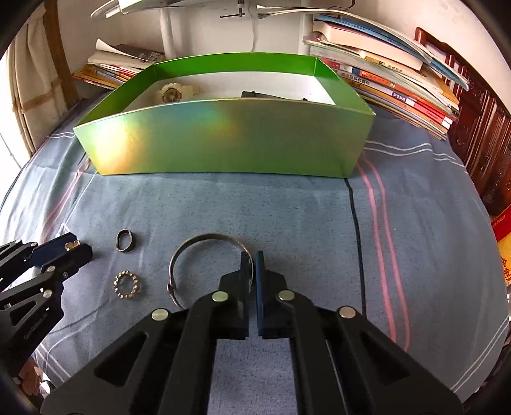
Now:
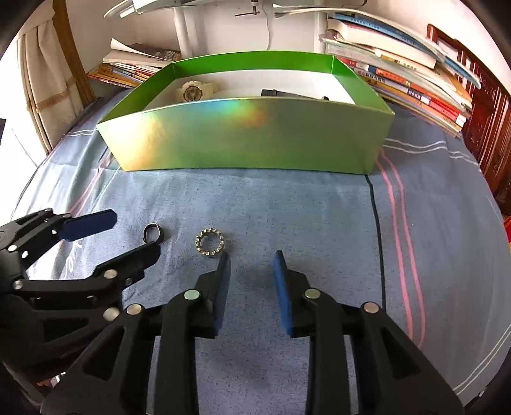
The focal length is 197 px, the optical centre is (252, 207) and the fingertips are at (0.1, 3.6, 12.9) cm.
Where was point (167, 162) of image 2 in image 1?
[142, 167]
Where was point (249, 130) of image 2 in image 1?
[226, 132]
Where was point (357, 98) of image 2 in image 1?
[337, 100]
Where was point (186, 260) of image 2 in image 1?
[158, 267]
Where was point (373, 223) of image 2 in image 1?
[352, 229]
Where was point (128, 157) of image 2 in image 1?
[104, 161]
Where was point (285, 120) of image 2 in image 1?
[262, 122]
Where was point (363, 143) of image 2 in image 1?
[342, 145]
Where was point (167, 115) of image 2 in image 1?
[144, 118]
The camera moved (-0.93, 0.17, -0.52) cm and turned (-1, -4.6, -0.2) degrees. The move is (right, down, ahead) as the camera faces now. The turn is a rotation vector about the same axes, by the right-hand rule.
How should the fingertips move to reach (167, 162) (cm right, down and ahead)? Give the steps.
Match in image 1: (142, 167)
Lens distortion: too large to triangulate
Depth ≈ 18.4 cm
Right of the camera ≈ -8.7 cm
Down from the camera ≈ -4.5 cm
Offset = (right, down, depth) − fingertips = (-8.7, -4.5, 18.4) − (0.1, 3.6, 12.9) = (-8.8, -8.1, 5.5) cm
Is that point where the fingertips would close? no
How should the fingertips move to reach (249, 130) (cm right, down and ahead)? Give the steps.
Match in image 1: (226, 132)
Lens distortion: too large to triangulate
Depth ≈ 14.6 cm
Right of the camera ≈ -0.2 cm
Down from the camera ≈ -6.1 cm
Offset = (right, down, depth) − fingertips = (-0.2, -6.1, 14.6) − (0.1, 3.6, 12.9) = (-0.3, -9.7, 1.7) cm
Is that point where the fingertips would close? no
